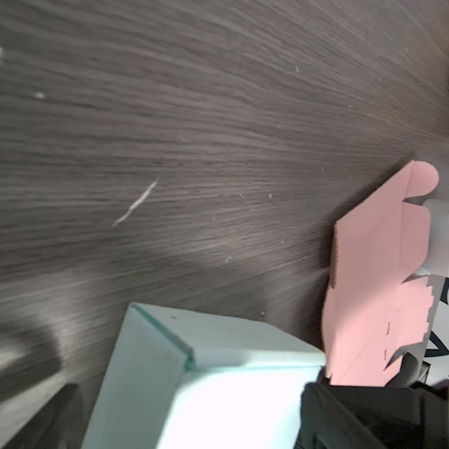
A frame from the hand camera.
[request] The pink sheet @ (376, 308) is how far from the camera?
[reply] 31.3 centimeters
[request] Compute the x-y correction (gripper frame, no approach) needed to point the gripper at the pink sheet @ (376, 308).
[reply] 21.0 centimeters right, 11.6 centimeters down
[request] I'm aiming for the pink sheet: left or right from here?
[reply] Right
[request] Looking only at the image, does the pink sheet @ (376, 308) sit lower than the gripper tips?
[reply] No
